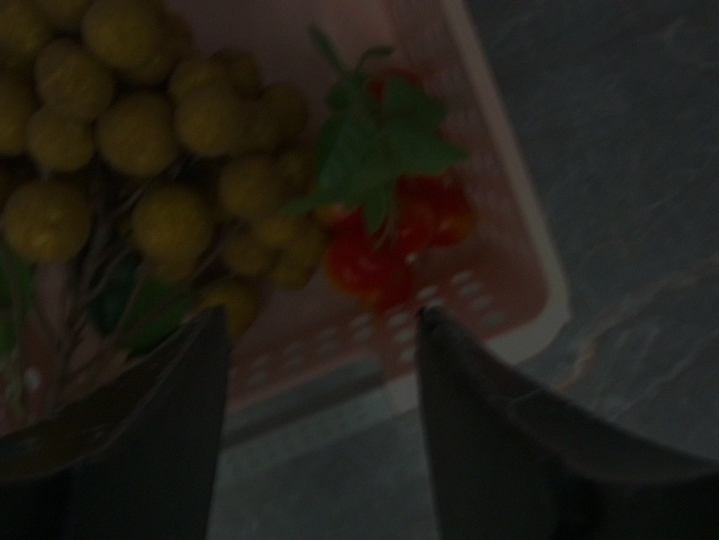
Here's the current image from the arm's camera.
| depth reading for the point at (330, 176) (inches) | 8.9 |
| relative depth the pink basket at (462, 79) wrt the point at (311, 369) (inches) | -1.4 |
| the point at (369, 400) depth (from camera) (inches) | 8.6 |
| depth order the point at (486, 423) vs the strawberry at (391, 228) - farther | strawberry at (391, 228) |
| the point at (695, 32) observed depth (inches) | 11.1 |
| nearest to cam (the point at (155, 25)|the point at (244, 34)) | point at (155, 25) |
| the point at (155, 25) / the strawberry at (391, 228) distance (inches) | 4.1 |
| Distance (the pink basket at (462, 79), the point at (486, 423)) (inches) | 5.9 |
